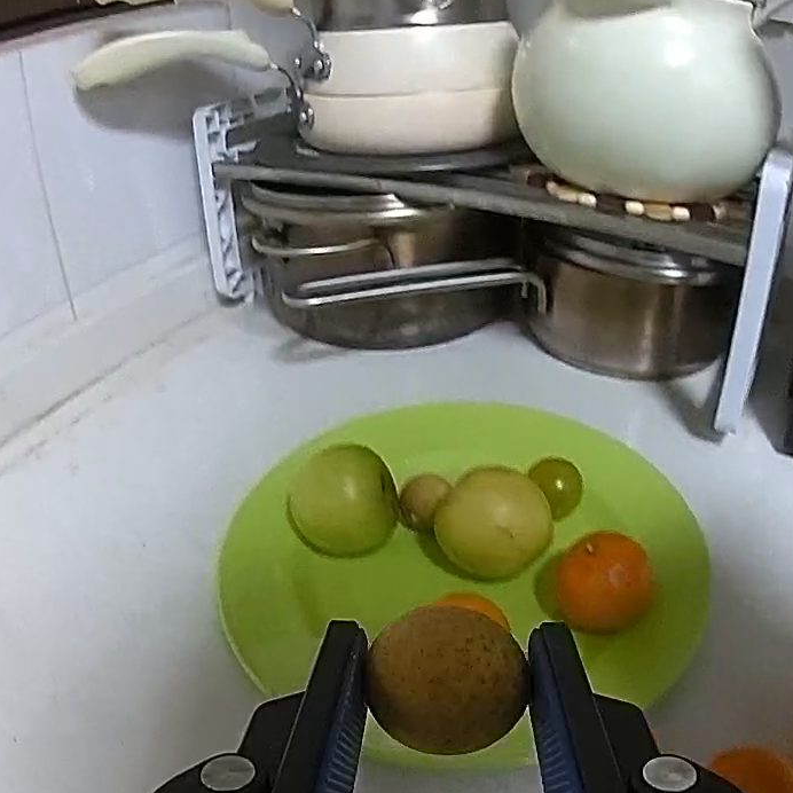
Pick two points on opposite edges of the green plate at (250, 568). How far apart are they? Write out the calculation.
True size ≈ 22.2 cm
Edges: (222, 543), (709, 558)
Size in the image = √((709 − 222)² + (558 − 543)²) = 487 px
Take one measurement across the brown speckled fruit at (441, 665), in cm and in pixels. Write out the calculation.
True size ≈ 2.6 cm
Edges: (422, 606), (471, 754)
Size in the image = √((471 − 422)² + (754 − 606)²) = 156 px
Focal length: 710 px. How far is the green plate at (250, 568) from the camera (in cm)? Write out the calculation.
Distance = focal length × true size / size in the image = 710 × 22.2 / 487 = 32.4 cm
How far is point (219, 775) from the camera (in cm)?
7.5
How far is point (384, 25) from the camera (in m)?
0.382
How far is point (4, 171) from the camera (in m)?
0.355
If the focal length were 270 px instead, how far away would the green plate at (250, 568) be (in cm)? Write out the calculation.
Distance = focal length × true size / size in the image = 270 × 22.2 / 487 = 12.3 cm
